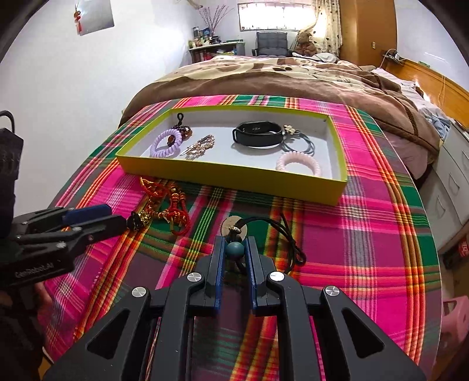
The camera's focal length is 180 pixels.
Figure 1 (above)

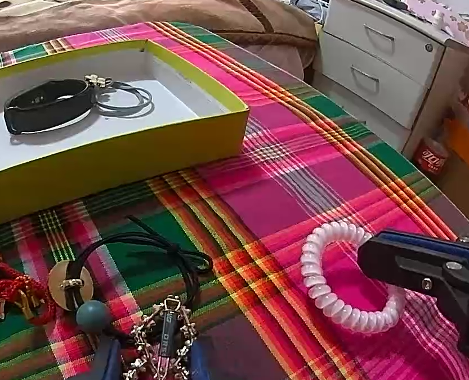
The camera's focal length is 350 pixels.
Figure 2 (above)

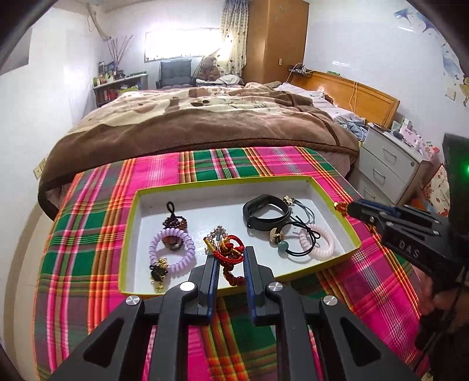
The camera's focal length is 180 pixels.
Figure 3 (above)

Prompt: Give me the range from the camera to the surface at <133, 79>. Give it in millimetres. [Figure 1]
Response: 1307 millimetres

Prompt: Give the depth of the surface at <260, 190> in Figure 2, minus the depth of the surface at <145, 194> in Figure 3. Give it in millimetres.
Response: -37 millimetres

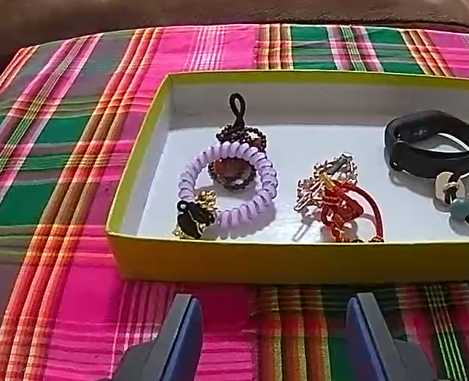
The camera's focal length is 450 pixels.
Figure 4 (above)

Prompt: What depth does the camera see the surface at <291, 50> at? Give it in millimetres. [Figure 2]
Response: 980 millimetres

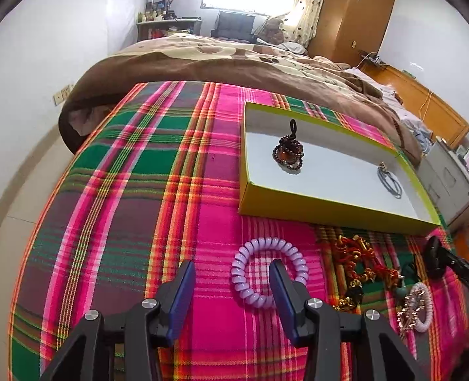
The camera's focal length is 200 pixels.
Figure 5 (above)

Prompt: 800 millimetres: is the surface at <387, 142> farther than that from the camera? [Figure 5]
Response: no

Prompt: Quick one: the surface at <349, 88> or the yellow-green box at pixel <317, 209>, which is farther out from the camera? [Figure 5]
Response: the surface at <349, 88>

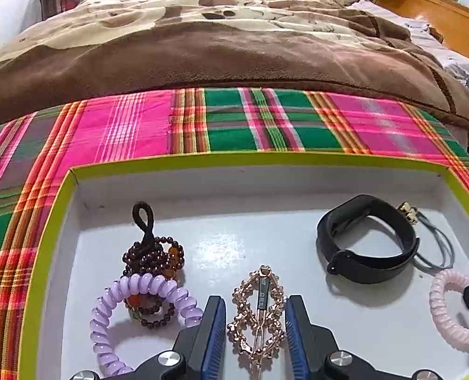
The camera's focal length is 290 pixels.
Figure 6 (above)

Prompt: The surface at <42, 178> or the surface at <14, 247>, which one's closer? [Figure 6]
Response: the surface at <14, 247>

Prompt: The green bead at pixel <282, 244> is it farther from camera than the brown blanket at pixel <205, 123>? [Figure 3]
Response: no

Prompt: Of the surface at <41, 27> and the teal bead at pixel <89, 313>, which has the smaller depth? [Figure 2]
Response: the teal bead at pixel <89, 313>

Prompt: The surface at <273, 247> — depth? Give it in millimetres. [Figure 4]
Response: 188 millimetres

